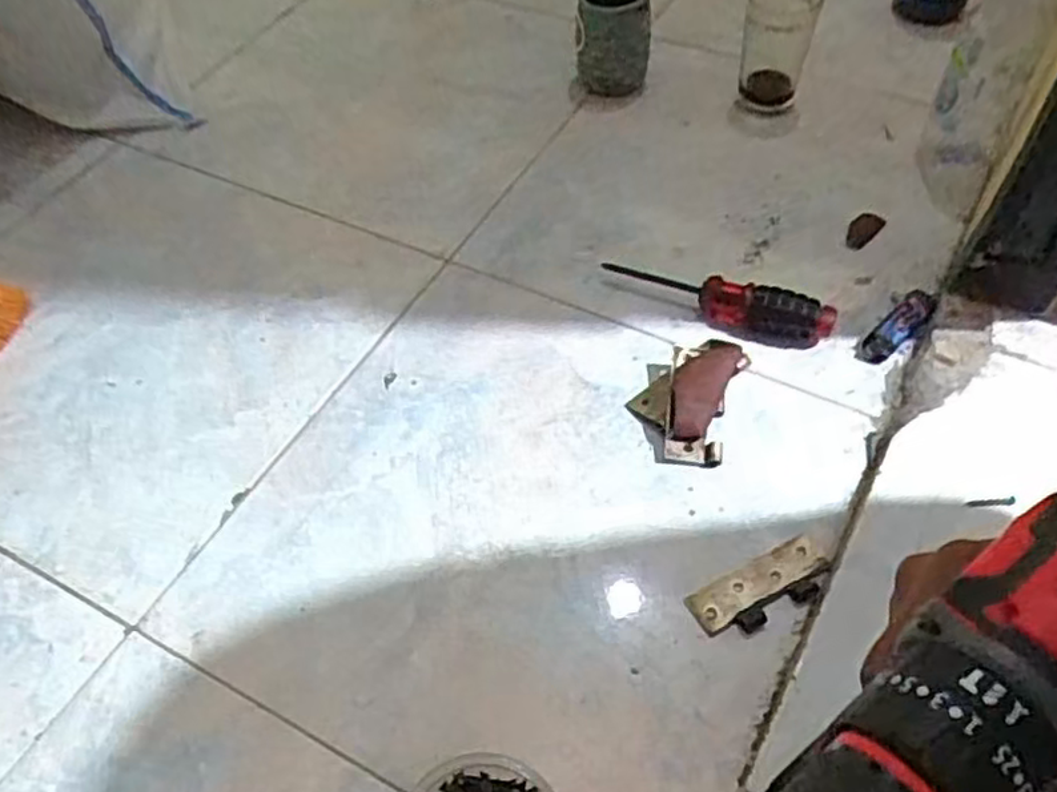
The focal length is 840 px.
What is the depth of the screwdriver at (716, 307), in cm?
68.1
